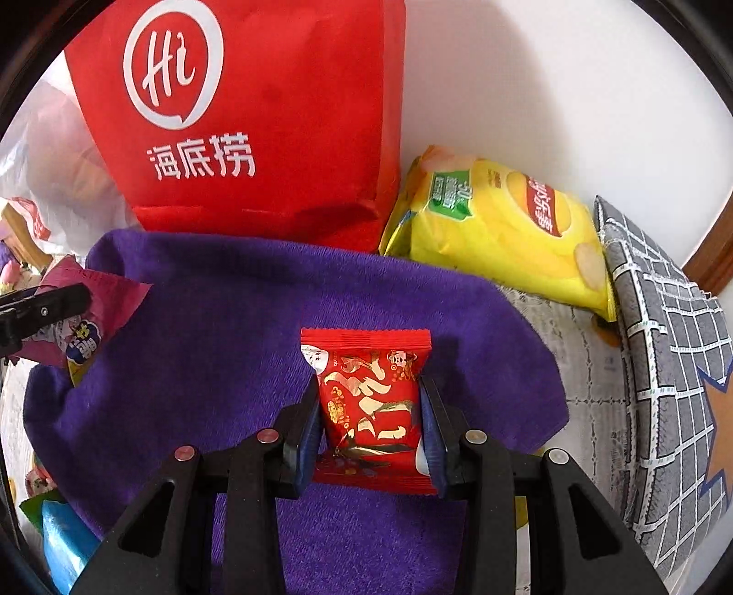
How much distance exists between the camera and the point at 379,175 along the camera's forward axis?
125mm

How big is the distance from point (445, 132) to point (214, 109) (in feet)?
0.607

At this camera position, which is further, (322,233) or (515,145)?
(515,145)

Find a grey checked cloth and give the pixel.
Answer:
[664, 366]

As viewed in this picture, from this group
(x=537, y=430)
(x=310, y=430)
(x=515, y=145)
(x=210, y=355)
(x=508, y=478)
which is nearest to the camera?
(x=508, y=478)

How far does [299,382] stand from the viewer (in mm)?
143

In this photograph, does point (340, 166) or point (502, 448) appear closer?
point (502, 448)

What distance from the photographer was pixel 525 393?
0.119m

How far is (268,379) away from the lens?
0.144 meters

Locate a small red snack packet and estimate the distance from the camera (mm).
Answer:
[369, 403], 94 mm

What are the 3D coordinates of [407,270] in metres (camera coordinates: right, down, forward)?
(0.019, -0.022, 0.147)

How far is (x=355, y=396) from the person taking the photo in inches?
3.75

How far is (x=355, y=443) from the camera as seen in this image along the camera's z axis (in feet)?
0.286

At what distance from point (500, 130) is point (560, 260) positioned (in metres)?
0.127

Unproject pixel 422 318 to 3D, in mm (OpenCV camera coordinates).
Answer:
(27, 4, 150)

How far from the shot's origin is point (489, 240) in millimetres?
156

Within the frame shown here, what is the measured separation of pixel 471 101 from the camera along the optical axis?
0.570 ft

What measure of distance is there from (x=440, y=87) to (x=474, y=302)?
17.9cm

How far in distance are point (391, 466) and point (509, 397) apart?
0.218 feet

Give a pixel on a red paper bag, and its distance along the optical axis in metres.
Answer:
[257, 115], 0.097 metres
